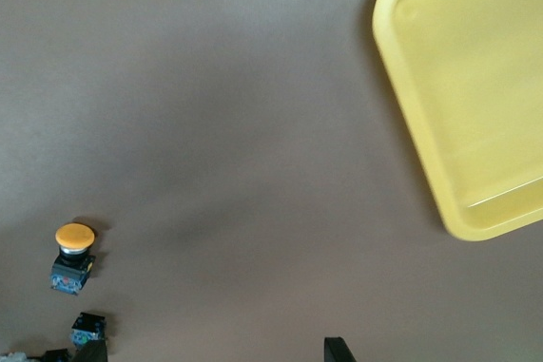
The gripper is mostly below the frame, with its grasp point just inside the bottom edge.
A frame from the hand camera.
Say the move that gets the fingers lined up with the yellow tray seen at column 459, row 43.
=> Move 19.6 centimetres right and 18.3 centimetres up.
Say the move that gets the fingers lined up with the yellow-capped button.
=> Move 16.4 centimetres left and 0.7 centimetres up.
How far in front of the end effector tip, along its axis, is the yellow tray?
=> The yellow tray: 16.2 centimetres.
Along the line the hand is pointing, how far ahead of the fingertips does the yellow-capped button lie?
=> Roughly 23.0 centimetres ahead of the tips.
